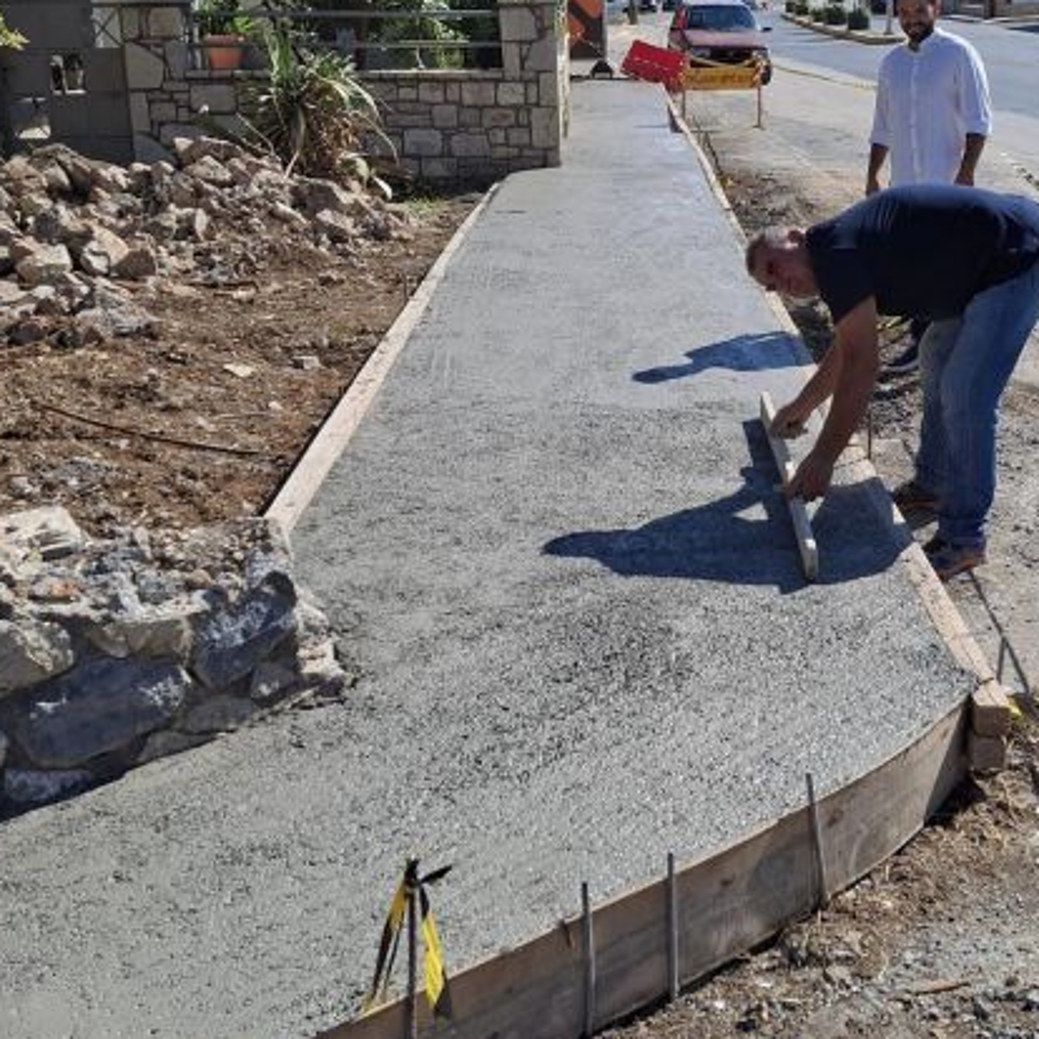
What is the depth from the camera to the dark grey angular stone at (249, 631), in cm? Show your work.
Edges: (191, 670), (295, 594)
Real size across the view ~ 32.7 cm
Size in the image = sqrt((295 - 191)**2 + (670 - 594)**2) = 129 px
Focal length ~ 1600 px
Depth = focal length * real size / size in the image = 1600 * 32.7 / 129 = 405.6 cm
